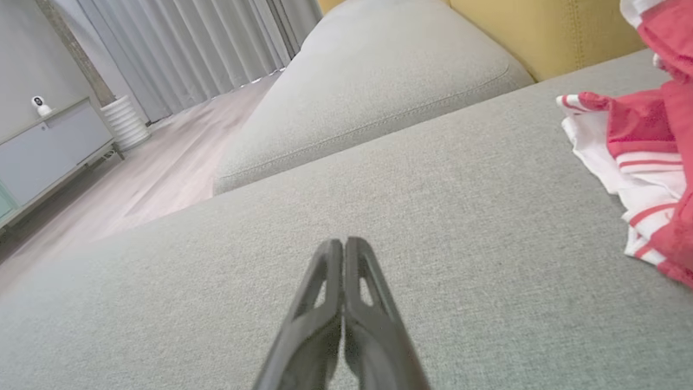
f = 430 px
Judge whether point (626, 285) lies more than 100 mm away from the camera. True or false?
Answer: True.
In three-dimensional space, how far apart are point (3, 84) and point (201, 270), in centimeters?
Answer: 320.3
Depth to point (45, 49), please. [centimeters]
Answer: 306.9
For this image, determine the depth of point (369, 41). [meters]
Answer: 1.023
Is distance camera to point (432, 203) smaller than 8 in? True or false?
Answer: False.
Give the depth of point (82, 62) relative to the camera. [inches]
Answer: 127.0
